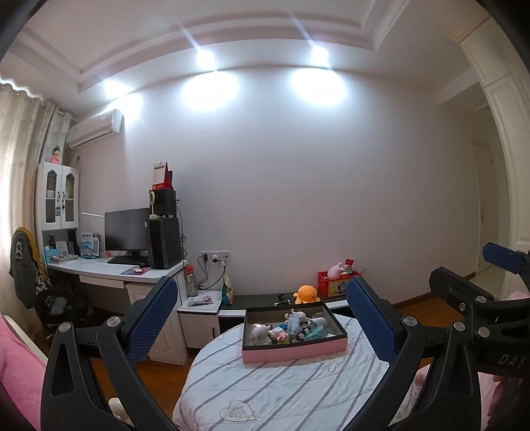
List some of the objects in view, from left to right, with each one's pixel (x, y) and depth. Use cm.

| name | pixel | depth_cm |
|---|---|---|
| black keyboard | [124, 260] | 146.9 |
| black computer monitor | [126, 230] | 149.2 |
| black speaker | [164, 250] | 132.6 |
| black speaker | [164, 204] | 138.8 |
| white desk | [170, 346] | 113.5 |
| white plush toy | [260, 334] | 49.4 |
| orange plush toy | [306, 293] | 137.6 |
| white plush toy | [314, 322] | 54.4 |
| red toy basket | [327, 287] | 145.6 |
| pink plush toy | [335, 272] | 150.8 |
| pink and black box | [338, 342] | 43.8 |

